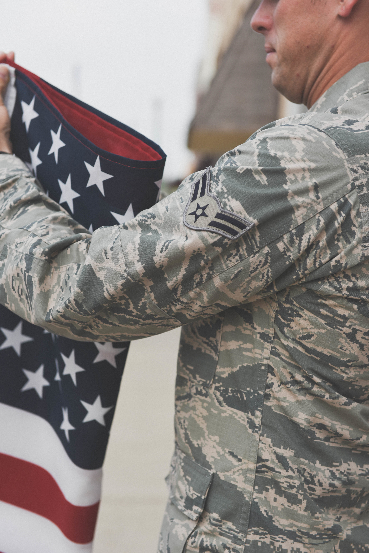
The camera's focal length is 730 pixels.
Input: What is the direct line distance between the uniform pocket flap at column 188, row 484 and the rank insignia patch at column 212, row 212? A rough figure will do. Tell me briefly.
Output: I'd say 17 inches.
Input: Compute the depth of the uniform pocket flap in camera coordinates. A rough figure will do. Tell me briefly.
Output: 44 inches from the camera.
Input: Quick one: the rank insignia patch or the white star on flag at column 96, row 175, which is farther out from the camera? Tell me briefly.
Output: I'd go with the white star on flag.
